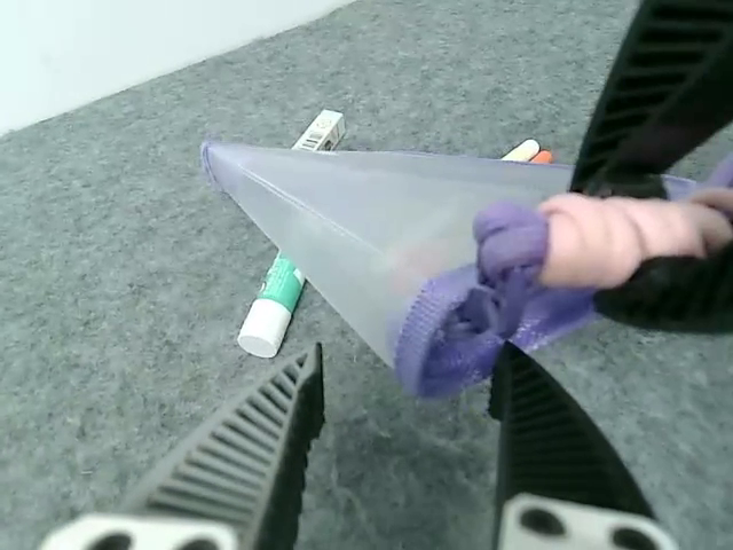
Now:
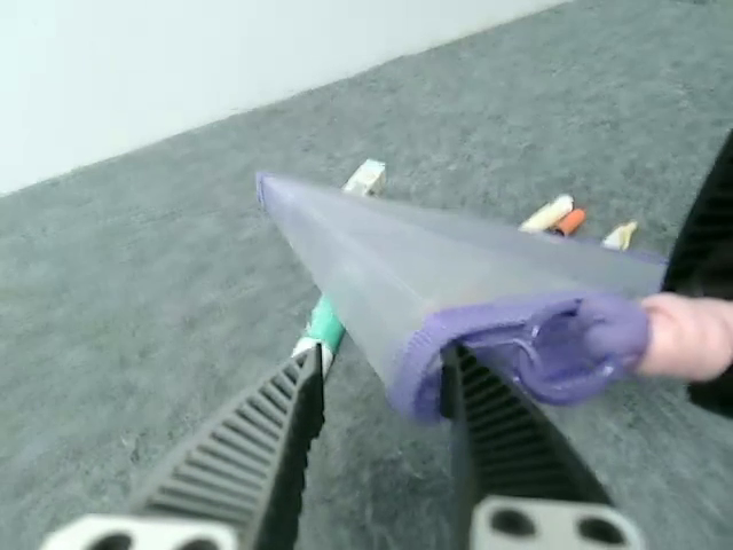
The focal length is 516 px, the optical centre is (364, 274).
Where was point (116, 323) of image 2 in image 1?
[56, 295]
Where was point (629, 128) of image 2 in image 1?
[594, 68]
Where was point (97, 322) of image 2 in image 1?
[36, 295]
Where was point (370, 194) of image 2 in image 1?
[327, 144]
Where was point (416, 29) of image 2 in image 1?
out of view
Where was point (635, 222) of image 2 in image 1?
hidden
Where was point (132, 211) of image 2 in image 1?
[70, 175]
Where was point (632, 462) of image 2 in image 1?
[604, 406]
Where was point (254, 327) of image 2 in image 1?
[207, 291]
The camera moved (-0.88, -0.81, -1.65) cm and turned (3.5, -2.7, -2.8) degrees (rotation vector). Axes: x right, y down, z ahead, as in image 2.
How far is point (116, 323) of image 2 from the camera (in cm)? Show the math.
Same point in image 1: (56, 295)
Lens distortion: small
Corrected for the turn = (56, 295) rotated by (-3.5, 2.7, 2.8) degrees = (86, 312)
Shift in x = 86 − 116 = -30 px
Pixels from centre = 86 − 364 = -278 px
Depth = (focal length × move right − pixels from centre × move ahead) ÷ shift = (516 × (-0.88) − (-278) × (-1.65)) ÷ (-30) = (-454.08 − 458.7) ÷ (-30) = -912.78 ÷ (-30) = 30.4 cm
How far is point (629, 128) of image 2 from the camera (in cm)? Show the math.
Same point in image 1: (594, 68)
Lens distortion: small
Corrected for the turn = (594, 68) rotated by (-3.5, 2.7, 2.8) degrees = (628, 111)
Shift in y = 111 − 128 = -17 px
Pixels from centre = 111 − 274 = -163 px
Depth = (focal length × move down − pixels from centre × move ahead) ÷ shift = (516 × (-0.81) − (-163) × (-1.65)) ÷ (-17) = (-417.96 − 268.95) ÷ (-17) = -686.91 ÷ (-17) = 40.4 cm
